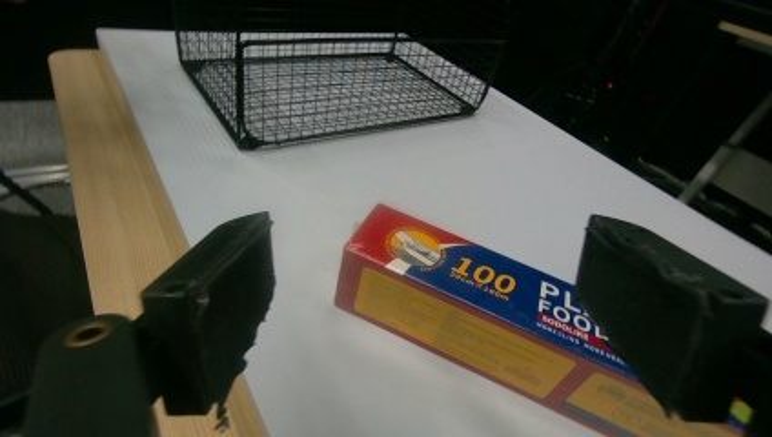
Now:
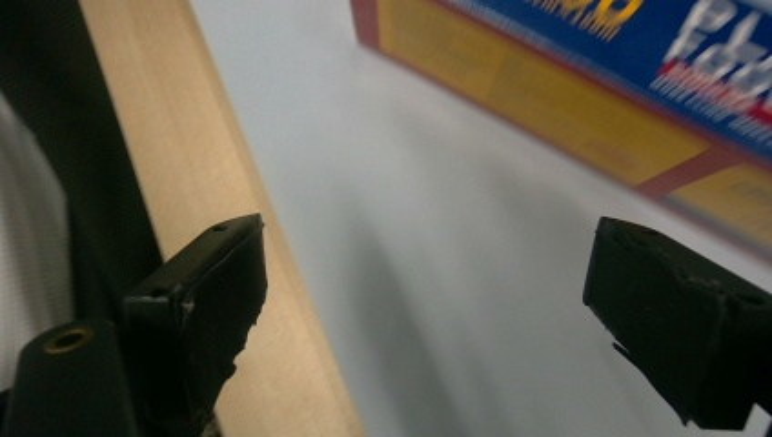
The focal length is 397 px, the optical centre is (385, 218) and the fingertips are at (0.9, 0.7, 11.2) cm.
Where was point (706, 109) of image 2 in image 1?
[568, 337]
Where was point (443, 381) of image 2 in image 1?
out of view
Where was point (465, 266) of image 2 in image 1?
out of view
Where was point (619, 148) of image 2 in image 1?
[527, 370]
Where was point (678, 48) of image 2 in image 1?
[542, 305]
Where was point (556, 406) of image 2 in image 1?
out of view
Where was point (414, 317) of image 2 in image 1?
out of view
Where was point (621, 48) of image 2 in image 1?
[514, 305]
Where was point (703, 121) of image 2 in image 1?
[570, 344]
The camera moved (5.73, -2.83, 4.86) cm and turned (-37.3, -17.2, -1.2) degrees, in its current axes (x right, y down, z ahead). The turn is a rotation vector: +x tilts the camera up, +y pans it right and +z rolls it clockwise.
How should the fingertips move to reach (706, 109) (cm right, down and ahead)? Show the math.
Match in image 1: (568, 337)
Lens distortion: small
Without the rotation = (568, 337) rotated by (37.3, 17.2, 1.2) degrees = (750, 70)
Parallax in x = 750 - 706 = 44 px
Pixels from centre = 750 - 385 = 365 px
Depth = (focal length · move right - pixels from centre · move ahead) / parallax = (397 · 5.73 - 365 · 4.86) / 44 = (2274.81 - 1773.9) / 44 = 500.91 / 44 = 11.4 cm
Right of the camera = (x - centre x) · depth / focal length = (706 - 385) · 11.4 / 397 = 9.2 cm
Down from the camera = (y - centre y) · depth / focal length = (109 - 218) · 11.4 / 397 = -3.1 cm
Offset = (right, down, depth) - fingertips = (9.2, -3.1, 11.4) - (0.9, 0.7, 11.2) = (8.3, -3.8, 0.2) cm
Would closing now pinch that exact spot? no
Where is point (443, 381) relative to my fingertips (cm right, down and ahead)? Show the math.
Match in image 1: out of view, so can't triangulate
Depth ≈ 15.3 cm
Right of the camera = (x - centre x) · depth / focal length = (443 - 385) · 15.3 / 397 = 2.2 cm
Down from the camera = (y - centre y) · depth / focal length = (381 - 218) · 15.3 / 397 = 6.3 cm
Offset = (right, down, depth) - fingertips = (2.2, 6.3, 15.3) - (0.9, 0.7, 11.2) = (1.3, 5.6, 4.1) cm
Would closing now pinch that exact spot? no
